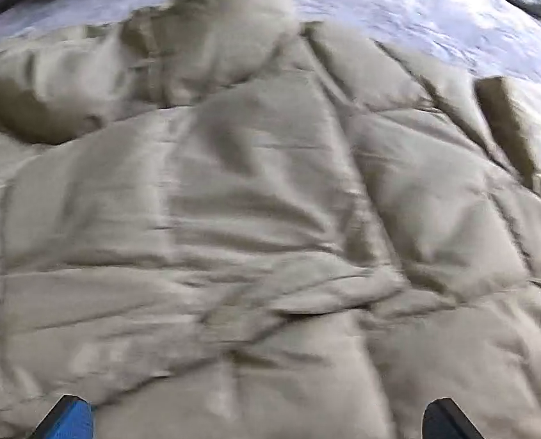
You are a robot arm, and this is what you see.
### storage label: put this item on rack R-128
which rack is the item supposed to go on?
it should go on rack R-128.

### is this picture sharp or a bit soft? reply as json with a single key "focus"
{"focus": "a bit soft"}

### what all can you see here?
there's a puffy quilted beige garment lying on a pale greyish-purple surface, plus the tips of the gripper at the bottom corners.

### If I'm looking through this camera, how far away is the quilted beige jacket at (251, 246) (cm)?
18.2

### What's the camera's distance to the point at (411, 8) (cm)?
34.8

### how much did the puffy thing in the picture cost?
i can't tell its price from a photo.

